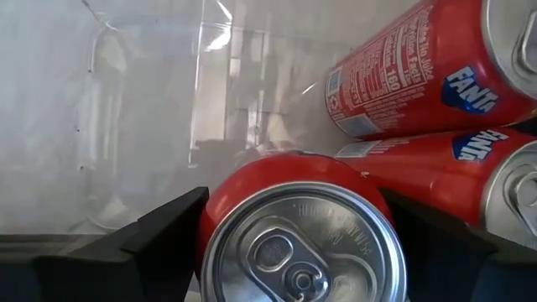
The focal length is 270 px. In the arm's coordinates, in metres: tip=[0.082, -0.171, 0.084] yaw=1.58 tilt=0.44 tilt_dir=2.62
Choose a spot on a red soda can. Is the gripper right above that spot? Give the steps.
Red soda can: pixel (299, 244)
Going straight down, the gripper lands at: (295, 200)
Error right in the image ≈ -0.010 m
Error up in the image ≈ -0.007 m
Image right, in the arm's axes = (cos(yaw), sin(yaw)) = (cos(1.58), sin(1.58)) = (-0.009, 1.000)
Image up, in the arm's axes = (-sin(yaw), cos(yaw)) = (-1.000, -0.009)
Move = error right × image right + error up × image up = -0.010 × (-0.009, 1.000) + (-0.007) × (-1.000, -0.009) = (0.007, -0.010) m
New position = tip + move = (0.082, -0.171) + (0.007, -0.010) = (0.089, -0.181) m
Distance to move = √(0.007² + (-0.010)²) = 0.012 m
Lined up (within 0.02 m)? 0.012 < 0.02, so yes
